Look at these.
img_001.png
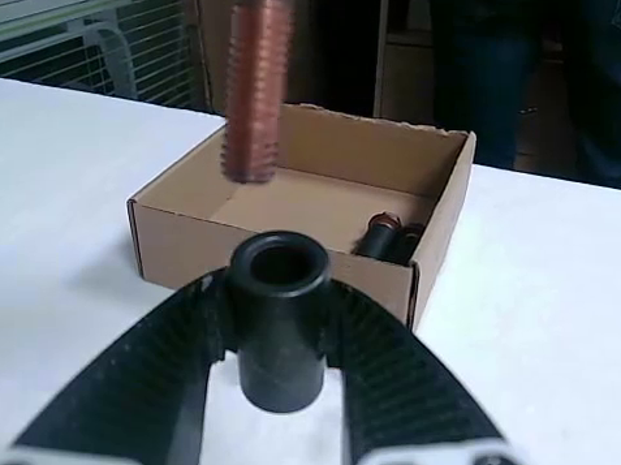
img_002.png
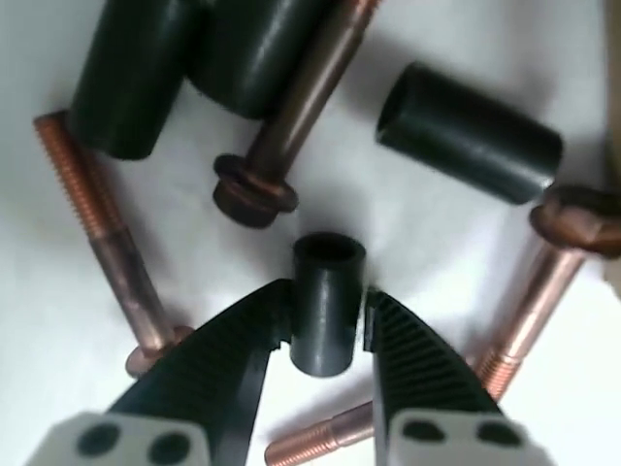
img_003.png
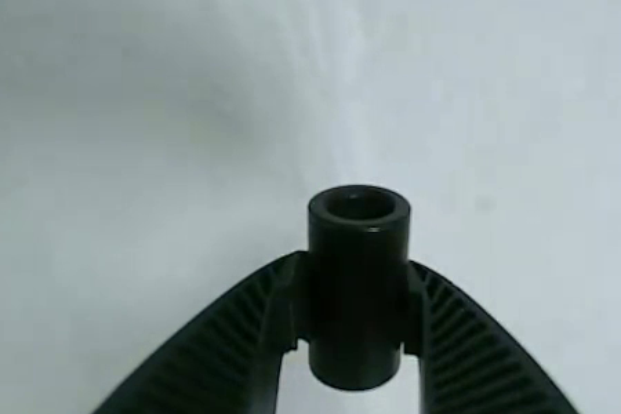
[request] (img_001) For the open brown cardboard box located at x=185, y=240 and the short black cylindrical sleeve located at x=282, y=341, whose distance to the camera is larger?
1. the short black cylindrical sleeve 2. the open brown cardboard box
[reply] 2. the open brown cardboard box
